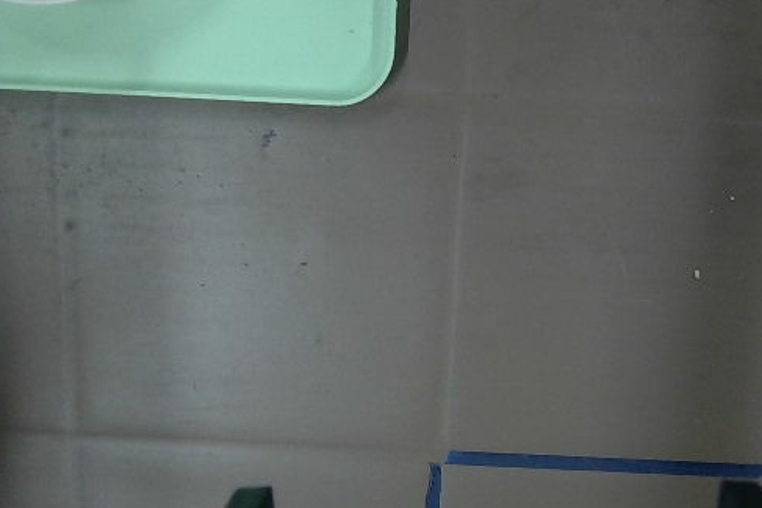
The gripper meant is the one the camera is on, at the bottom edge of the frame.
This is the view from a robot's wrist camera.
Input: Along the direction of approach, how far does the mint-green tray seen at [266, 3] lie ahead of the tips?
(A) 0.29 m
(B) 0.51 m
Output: A
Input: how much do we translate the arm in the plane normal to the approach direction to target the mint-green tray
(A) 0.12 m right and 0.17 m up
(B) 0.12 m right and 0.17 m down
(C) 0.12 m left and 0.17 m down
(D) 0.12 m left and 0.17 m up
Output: D
